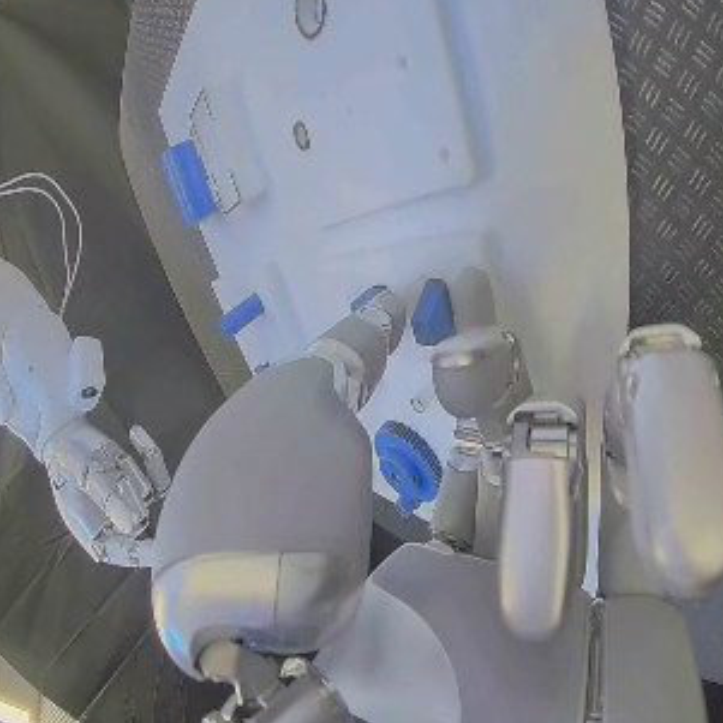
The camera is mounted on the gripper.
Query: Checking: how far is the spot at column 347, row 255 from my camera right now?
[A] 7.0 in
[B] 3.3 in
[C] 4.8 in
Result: A
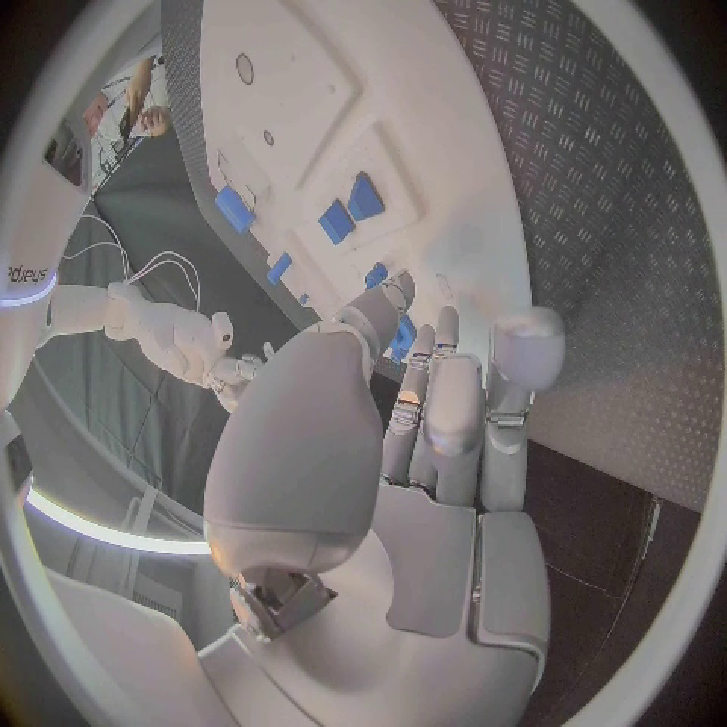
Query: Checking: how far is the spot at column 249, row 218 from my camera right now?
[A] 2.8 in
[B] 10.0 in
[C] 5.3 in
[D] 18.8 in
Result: B
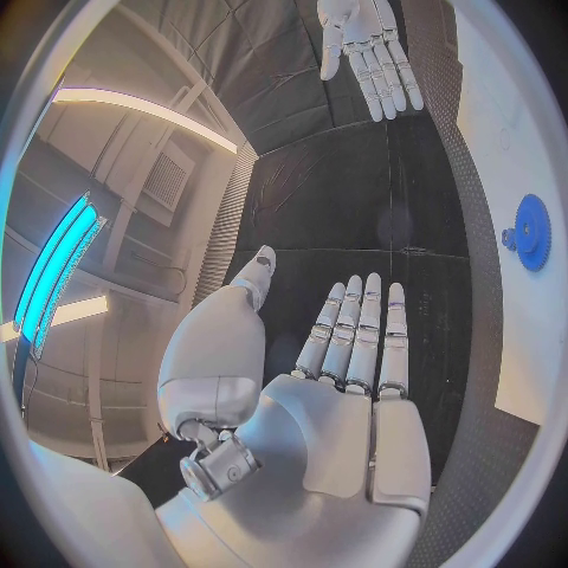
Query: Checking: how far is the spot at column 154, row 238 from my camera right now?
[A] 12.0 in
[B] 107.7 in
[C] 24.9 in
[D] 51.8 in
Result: D
